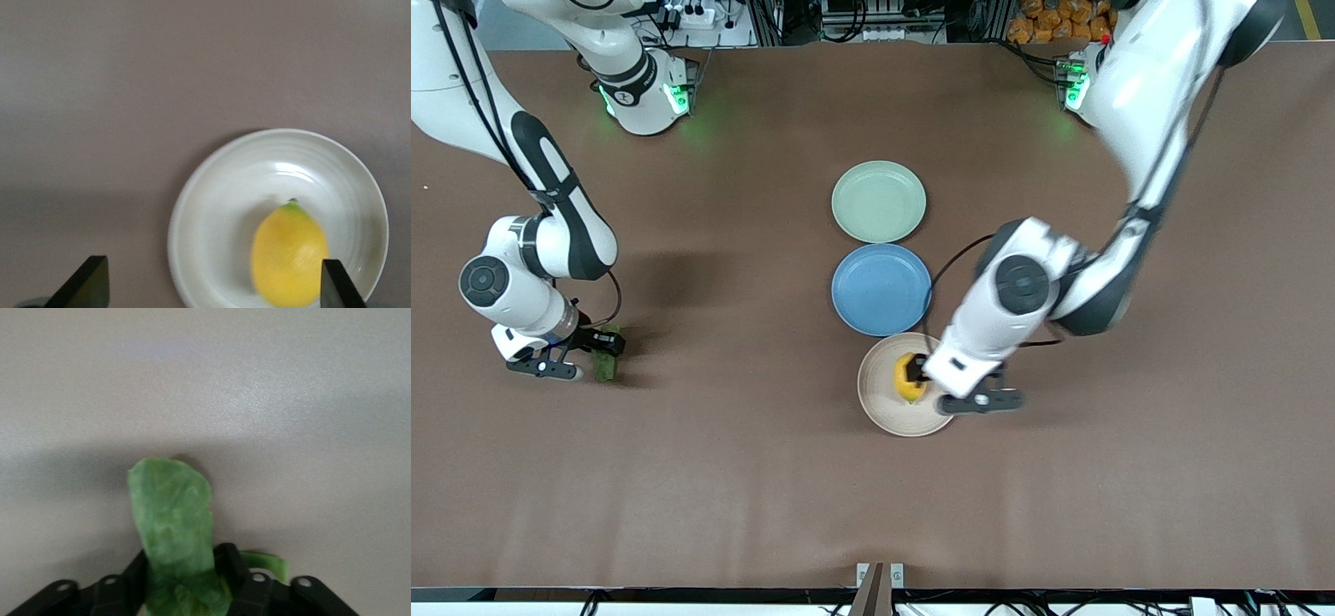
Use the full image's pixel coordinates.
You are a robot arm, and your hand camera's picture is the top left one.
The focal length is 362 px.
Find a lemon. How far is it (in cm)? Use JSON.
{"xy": [289, 256], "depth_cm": 27.8}
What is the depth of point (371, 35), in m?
0.34
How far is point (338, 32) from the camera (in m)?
0.34
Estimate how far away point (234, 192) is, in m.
0.32
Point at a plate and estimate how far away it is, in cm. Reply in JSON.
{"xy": [216, 210], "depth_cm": 32.0}
